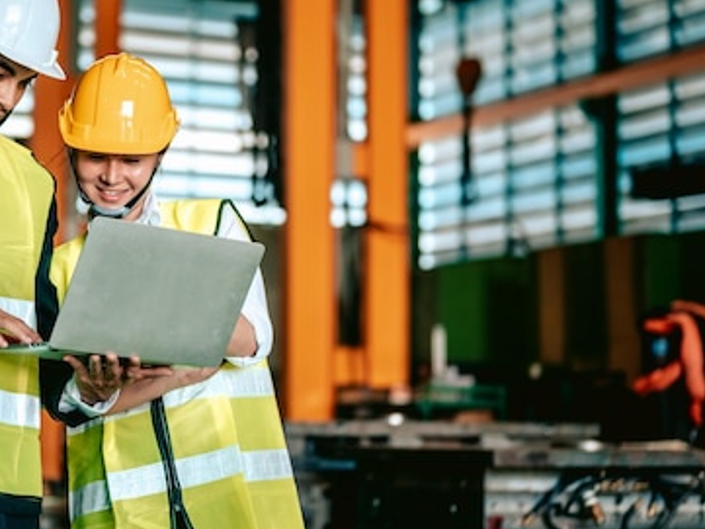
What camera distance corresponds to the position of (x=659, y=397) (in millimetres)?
9141

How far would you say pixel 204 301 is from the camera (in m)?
2.78

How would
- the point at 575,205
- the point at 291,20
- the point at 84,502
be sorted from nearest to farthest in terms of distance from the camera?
the point at 84,502 → the point at 291,20 → the point at 575,205

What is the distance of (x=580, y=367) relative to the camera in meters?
14.6

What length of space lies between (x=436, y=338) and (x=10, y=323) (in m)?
10.1

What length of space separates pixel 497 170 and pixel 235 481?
19.4 m

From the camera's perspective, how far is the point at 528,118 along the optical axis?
20111 mm

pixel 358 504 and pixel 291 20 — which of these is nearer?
pixel 358 504

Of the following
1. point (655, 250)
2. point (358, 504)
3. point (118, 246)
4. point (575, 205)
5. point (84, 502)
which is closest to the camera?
point (118, 246)

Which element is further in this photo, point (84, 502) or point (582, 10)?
point (582, 10)

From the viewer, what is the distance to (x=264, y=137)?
9.02m

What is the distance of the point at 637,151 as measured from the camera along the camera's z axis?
19.5 metres

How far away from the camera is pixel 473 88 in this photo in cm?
1374

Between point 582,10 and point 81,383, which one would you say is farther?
point 582,10

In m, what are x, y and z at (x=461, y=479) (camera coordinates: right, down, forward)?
(0.40, 0.79, 5.73)

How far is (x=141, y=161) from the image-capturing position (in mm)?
3175

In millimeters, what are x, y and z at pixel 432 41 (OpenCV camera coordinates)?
(1228, -3420, 23800)

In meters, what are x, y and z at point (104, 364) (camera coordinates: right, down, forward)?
(-0.44, 0.18, 2.71)

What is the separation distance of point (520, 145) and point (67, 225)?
459 inches

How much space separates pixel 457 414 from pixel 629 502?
18.3ft

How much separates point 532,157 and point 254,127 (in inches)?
506

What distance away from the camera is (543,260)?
1530 centimetres

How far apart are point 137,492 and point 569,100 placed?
16603 millimetres
